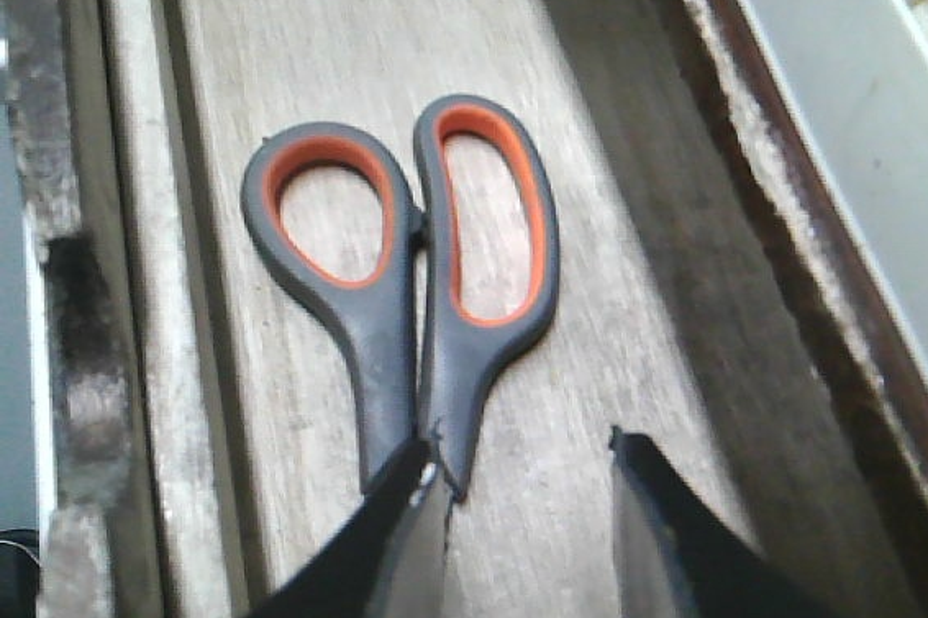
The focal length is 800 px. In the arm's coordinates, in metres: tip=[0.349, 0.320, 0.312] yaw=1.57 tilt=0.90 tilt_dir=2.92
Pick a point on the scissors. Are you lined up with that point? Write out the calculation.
Scissors: at (369, 310)
Where the gripper would land if lowered straight down: (452, 576)
Error right in the picture: about -0.022 m
Error up in the picture: about 0.056 m
Picture right, in the arm's axes = (cos(yaw), sin(yaw)) = (cos(1.57), sin(1.57)) = (0.001, 1.000)
Picture up, in the arm's axes = (-sin(yaw), cos(yaw)) = (-1.000, 0.001)
Move = error right * picture right + error up * picture up = -0.022 * (0.001, 1.000) + 0.056 * (-1.000, 0.001) = (-0.056, -0.022) m
Goal = tip + move = (0.349, 0.320) + (-0.056, -0.022) = (0.293, 0.298) m
Distance to move = sqrt((-0.056)^2 + (-0.022)^2) = 0.060 m
Lined up (within 0.02 m)? 0.060 >= 0.02, so no
